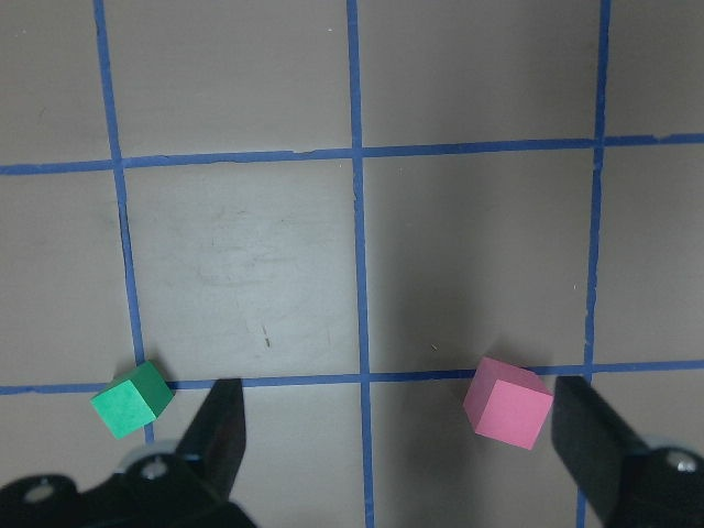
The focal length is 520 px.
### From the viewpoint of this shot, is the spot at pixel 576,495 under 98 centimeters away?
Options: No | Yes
Yes

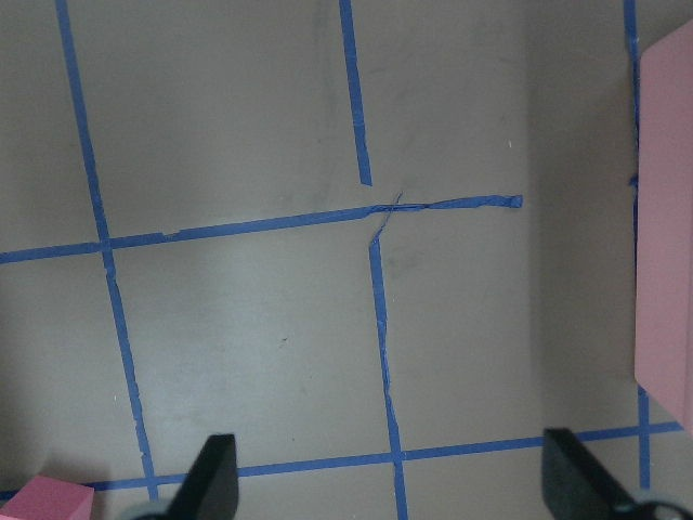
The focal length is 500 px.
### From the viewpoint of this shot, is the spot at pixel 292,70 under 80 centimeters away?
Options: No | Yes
Yes

